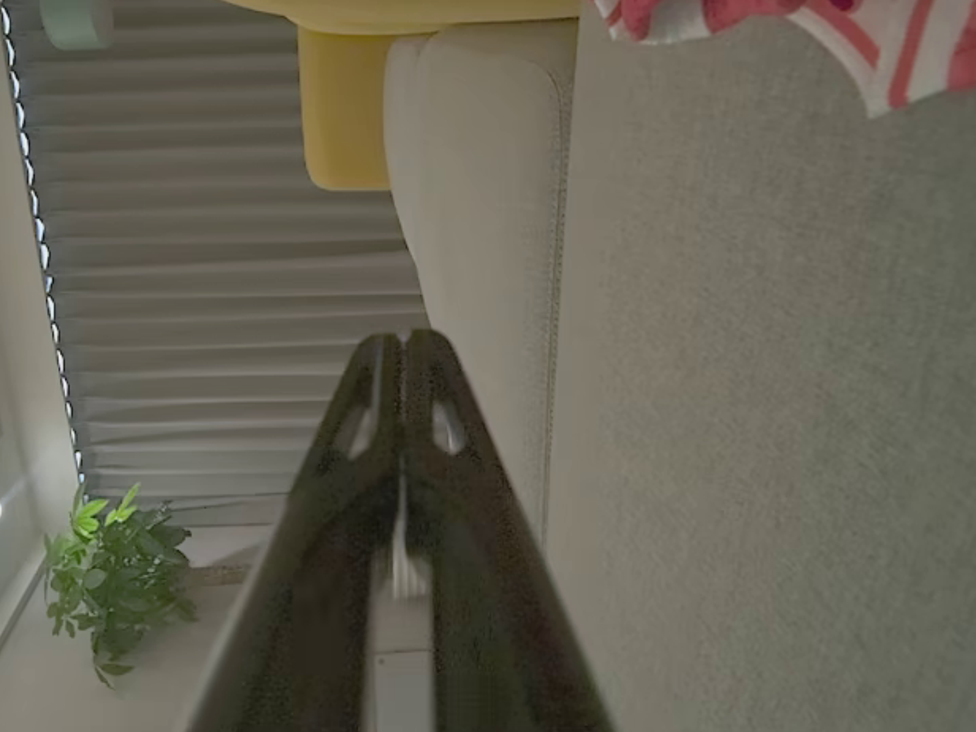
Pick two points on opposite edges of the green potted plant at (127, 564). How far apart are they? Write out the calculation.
Actual span: about 69.0 cm
Endpoints: (53, 622), (177, 526)
Span in the image = sqrt((177 - 53)^2 + (622 - 526)^2) = 157 px
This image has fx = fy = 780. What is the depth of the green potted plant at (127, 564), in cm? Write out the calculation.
Depth = focal length * actual span / span in the image = 780 * 69.0 / 157 = 342.8 cm
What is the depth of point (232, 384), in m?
4.25
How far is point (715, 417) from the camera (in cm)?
23.8
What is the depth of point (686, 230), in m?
0.25
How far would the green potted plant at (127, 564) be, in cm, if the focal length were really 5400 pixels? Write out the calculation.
Depth = focal length * actual span / span in the image = 5400 * 69.0 / 157 = 2373.2 cm
